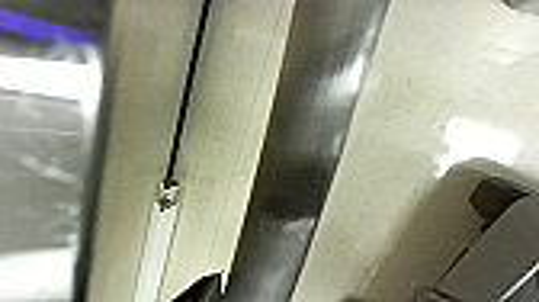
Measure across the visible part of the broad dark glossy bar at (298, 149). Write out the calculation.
Actual span: about 3.4 cm
Edge pixels: (268, 142), (337, 159)
Apparent span = sqrt((337 - 268)^2 + (159 - 142)^2) = 71 px
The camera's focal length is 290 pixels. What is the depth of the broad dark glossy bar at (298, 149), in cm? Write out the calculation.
Depth = focal length * actual span / apparent span = 290 * 3.4 / 71 = 13.9 cm
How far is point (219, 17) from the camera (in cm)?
79.7
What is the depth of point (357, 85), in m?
0.130
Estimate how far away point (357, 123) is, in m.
0.718
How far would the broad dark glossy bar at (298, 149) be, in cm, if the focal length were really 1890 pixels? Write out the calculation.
Depth = focal length * actual span / apparent span = 1890 * 3.4 / 71 = 90.5 cm
